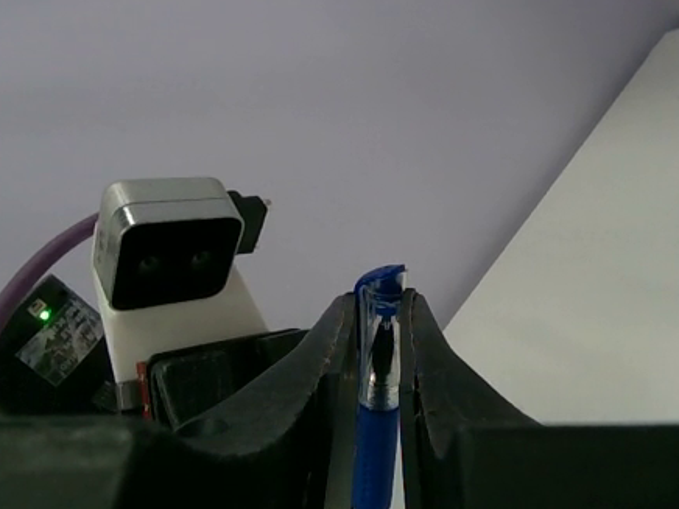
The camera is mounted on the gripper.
deeper object, the point at x=204, y=220 vs the point at x=667, y=259: point at x=667, y=259
depth offset the point at x=388, y=193 relative to the point at x=671, y=189 (cm): 20.9
nearer the camera, the point at x=211, y=422 or the point at x=569, y=349: point at x=211, y=422
distance from camera to the point at x=486, y=11 (cm): 71.1
range the point at x=211, y=422 to the point at x=671, y=189 (cm): 53.5
Euclidean distance the point at x=486, y=11 to the point at x=569, y=349 (cm): 43.0
